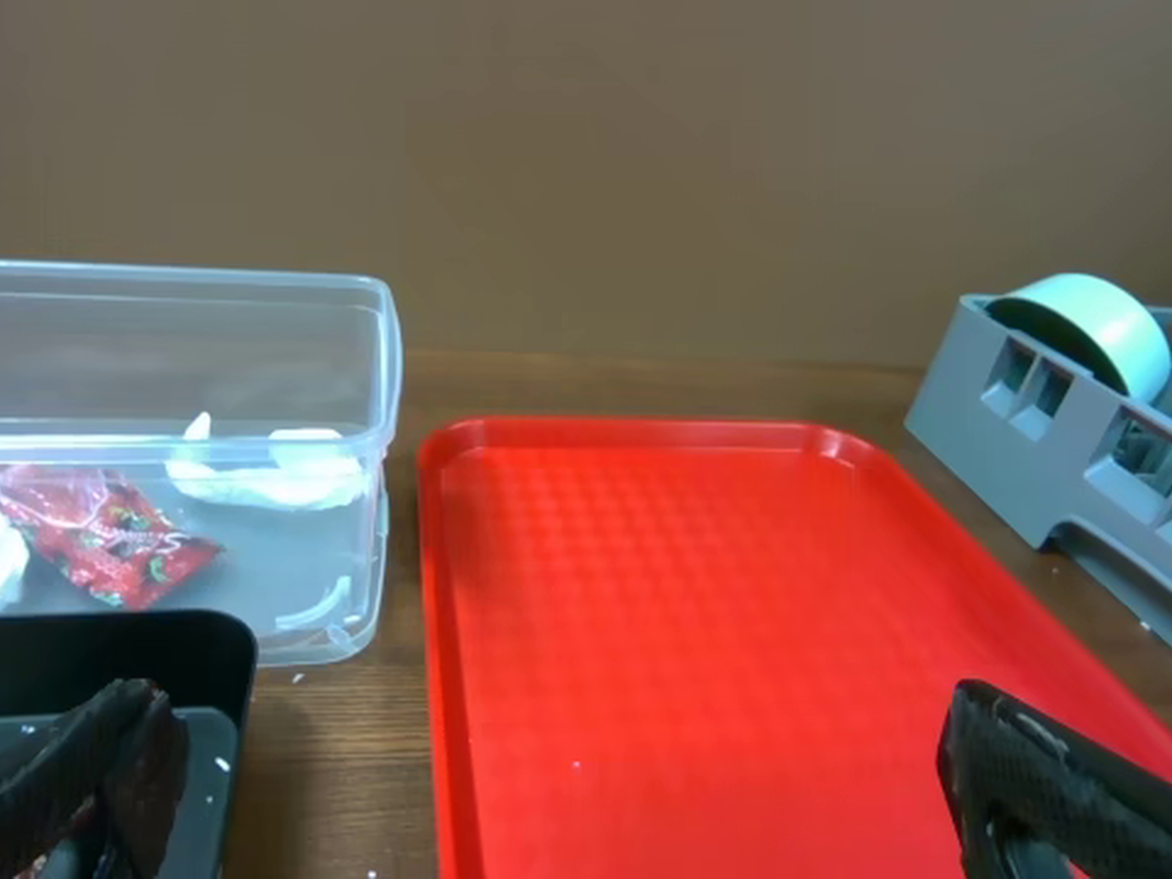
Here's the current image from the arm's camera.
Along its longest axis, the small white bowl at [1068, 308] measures 3.7 inches.
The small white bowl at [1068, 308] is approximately 2.0 inches in width.
